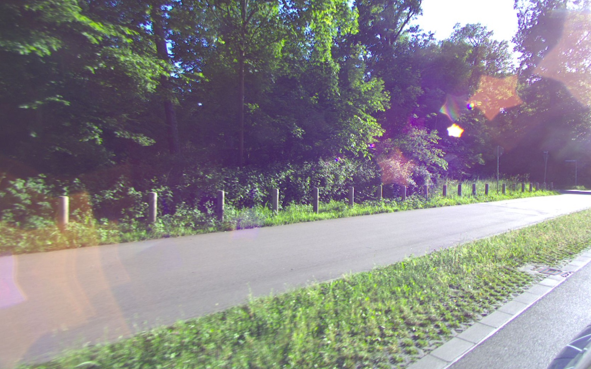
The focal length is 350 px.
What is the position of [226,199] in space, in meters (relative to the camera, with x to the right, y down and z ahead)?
(-1.99, 0.40, 10.13)

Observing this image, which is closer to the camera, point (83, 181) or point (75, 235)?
point (75, 235)

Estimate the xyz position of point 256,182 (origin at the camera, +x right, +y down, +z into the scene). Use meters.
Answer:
(-1.14, -0.08, 10.41)

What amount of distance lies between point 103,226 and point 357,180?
915 centimetres

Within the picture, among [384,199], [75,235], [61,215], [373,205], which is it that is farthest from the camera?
[384,199]

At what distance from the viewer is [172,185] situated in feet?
30.7

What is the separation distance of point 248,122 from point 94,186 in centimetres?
655

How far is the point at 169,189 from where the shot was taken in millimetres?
8581

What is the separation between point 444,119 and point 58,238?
23269 mm

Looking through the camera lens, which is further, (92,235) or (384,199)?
(384,199)

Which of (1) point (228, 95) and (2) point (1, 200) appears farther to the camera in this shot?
(1) point (228, 95)

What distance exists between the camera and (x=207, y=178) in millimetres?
9365

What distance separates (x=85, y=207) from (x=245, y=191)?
3.94 metres

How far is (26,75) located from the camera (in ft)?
24.0

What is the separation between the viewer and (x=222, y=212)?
28.3 feet

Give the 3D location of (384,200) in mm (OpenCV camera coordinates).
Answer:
(3466, 605, 13727)

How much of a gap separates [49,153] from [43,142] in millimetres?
1382

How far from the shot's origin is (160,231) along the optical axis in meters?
7.52

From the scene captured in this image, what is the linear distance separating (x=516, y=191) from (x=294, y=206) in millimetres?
17426

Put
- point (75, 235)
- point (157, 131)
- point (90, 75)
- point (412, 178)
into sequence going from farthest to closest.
point (157, 131) → point (412, 178) → point (90, 75) → point (75, 235)

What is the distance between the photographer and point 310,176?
11.7 metres

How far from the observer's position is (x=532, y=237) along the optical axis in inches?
299

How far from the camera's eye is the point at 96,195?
319 inches
